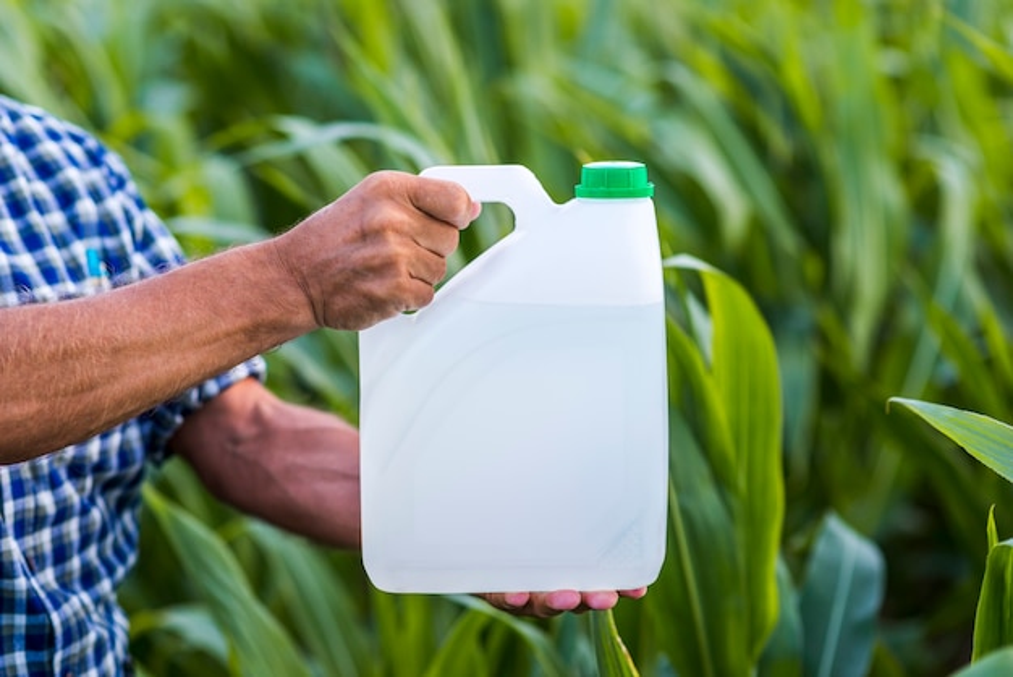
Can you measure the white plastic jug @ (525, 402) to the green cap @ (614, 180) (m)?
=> 0.16
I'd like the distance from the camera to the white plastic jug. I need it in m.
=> 1.53
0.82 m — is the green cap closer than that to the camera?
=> nope
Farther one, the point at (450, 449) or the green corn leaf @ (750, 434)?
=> green corn leaf @ (750, 434)
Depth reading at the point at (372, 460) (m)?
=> 1.55
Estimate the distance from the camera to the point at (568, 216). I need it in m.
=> 1.50
